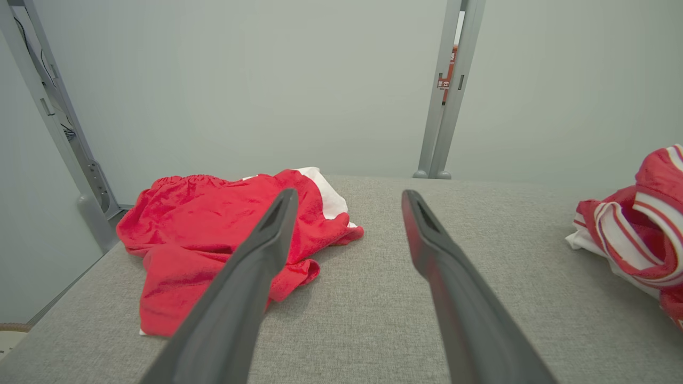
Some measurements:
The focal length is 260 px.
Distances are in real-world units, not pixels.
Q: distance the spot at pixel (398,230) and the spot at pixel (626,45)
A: Around 748 millimetres
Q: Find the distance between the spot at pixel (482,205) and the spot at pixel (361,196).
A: Around 167 millimetres
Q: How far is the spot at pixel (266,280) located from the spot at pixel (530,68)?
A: Around 762 millimetres
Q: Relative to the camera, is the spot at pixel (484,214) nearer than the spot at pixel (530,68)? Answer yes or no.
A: Yes
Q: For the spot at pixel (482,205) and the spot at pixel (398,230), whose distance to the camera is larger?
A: The spot at pixel (482,205)
